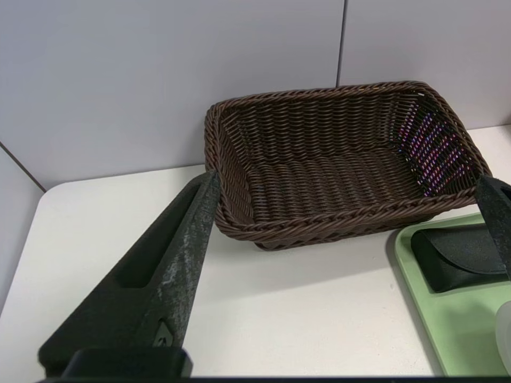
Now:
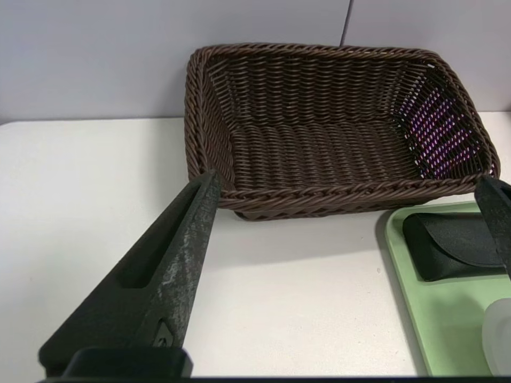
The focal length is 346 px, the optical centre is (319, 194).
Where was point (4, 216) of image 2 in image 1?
[59, 265]
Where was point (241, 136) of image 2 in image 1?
[256, 175]
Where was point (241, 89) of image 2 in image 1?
[252, 135]
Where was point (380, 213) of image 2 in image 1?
[389, 233]
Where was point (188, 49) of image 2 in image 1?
[203, 106]
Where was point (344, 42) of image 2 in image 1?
[339, 83]
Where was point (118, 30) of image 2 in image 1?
[146, 97]
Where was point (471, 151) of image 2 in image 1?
[465, 168]
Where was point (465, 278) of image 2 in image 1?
[475, 287]
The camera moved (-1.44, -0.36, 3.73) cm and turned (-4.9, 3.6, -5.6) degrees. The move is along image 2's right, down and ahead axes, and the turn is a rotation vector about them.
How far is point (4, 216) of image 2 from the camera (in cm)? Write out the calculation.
Same point in image 1: (59, 265)
Lens distortion: too large to triangulate
Estimated depth ≈ 33.9 cm
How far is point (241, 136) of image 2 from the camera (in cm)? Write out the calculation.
Same point in image 1: (256, 175)
Lens distortion: small
Corrected for the turn = (256, 175) rotated by (4.9, -3.6, 5.6) degrees = (236, 137)
Parallax in x = 236 - 241 = -5 px, too small to triangulate
Estimated depth ≈ 42.2 cm
